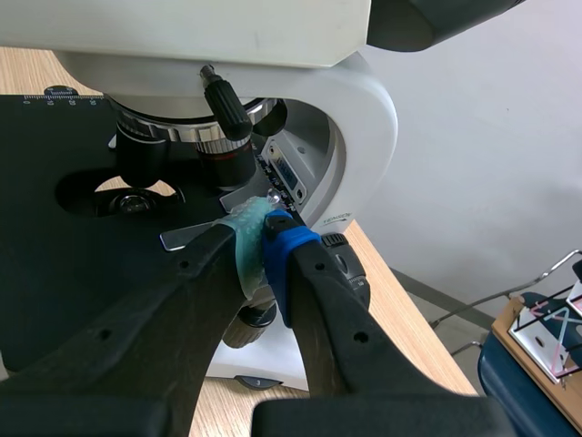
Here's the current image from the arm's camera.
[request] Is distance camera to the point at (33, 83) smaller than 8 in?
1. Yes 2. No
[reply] 2.
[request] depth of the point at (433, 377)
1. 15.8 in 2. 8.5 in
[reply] 1.
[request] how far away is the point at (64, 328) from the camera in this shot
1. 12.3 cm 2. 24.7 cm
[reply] 1.
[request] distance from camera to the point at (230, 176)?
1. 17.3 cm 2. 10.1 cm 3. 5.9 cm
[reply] 1.
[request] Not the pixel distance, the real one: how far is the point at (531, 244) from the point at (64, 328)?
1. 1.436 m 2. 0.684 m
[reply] 1.
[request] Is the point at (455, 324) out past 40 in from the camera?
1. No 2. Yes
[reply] 2.
